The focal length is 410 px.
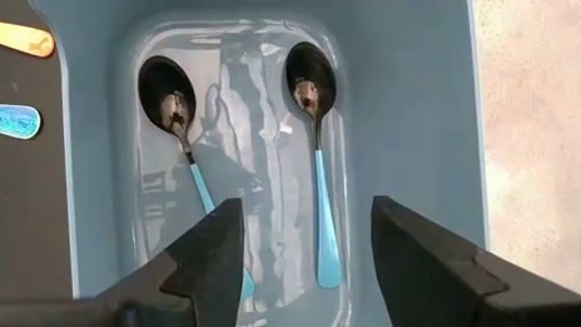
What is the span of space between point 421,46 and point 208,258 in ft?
0.57

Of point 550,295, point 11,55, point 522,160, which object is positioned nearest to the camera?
point 550,295

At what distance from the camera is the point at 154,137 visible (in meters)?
0.26

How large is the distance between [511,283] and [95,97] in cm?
21.8

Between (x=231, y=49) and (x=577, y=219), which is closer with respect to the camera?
(x=231, y=49)

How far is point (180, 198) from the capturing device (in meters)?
0.27

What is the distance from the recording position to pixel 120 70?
0.26 m

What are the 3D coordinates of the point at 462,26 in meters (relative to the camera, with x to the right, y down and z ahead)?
(0.076, -0.061, 0.185)

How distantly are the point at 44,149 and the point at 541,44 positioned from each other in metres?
0.38

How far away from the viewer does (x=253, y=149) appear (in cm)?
27.8

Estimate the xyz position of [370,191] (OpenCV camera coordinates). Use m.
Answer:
(0.052, 0.018, 0.276)

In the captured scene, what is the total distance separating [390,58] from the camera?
9.16 inches

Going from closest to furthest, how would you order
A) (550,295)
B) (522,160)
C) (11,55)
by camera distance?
(550,295) → (11,55) → (522,160)

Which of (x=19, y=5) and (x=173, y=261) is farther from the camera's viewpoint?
(x=19, y=5)

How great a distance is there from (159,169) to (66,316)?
0.24 meters

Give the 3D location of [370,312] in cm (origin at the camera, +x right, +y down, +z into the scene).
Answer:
(5.3, 10.1, 28.2)

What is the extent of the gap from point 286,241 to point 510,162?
18.8 cm

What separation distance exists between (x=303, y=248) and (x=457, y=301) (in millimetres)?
219

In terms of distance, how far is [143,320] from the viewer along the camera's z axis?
0.129 ft

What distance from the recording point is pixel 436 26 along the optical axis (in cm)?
19.6

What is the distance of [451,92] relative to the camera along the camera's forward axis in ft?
0.64

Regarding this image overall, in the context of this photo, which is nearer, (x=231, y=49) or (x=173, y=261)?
(x=173, y=261)

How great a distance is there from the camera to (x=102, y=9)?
0.21 metres
